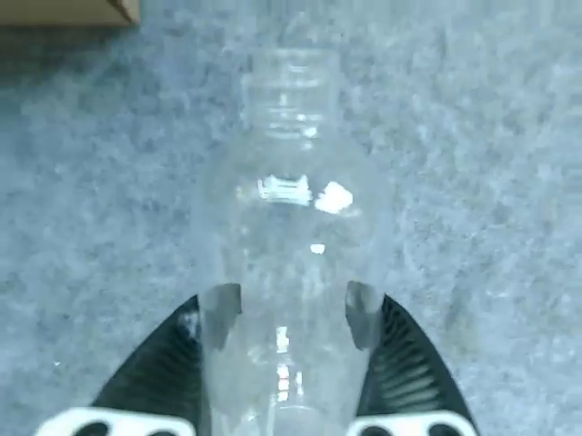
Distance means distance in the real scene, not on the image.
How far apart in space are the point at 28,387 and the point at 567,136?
0.227m

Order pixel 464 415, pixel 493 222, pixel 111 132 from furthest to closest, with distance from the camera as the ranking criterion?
1. pixel 493 222
2. pixel 111 132
3. pixel 464 415

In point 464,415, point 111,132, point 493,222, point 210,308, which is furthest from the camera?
point 493,222

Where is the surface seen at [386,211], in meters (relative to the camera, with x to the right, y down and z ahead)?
(0.032, -0.003, 0.156)

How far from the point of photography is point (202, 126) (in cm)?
14.3

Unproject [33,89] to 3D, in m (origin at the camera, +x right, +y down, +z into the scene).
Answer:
(-0.088, -0.042, 0.135)

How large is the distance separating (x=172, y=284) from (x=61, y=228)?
0.043 meters

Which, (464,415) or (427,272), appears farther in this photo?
(427,272)

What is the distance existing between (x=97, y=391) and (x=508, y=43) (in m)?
0.201

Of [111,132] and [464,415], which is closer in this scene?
[464,415]

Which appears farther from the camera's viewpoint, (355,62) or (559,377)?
(559,377)

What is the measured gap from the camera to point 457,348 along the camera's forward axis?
6.74 inches

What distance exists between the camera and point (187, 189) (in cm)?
14.7

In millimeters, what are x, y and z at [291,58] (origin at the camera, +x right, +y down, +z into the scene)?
(-3, -55, 142)

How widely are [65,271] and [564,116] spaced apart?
195 mm

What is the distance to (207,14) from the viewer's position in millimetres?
137

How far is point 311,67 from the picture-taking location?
14.4cm

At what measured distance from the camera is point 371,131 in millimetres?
150

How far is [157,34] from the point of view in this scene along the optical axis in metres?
0.137

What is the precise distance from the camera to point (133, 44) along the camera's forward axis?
0.447ft

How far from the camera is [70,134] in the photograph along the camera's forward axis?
0.139 meters

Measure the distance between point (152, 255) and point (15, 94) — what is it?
0.226 ft

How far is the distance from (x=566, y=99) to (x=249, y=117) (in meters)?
0.121
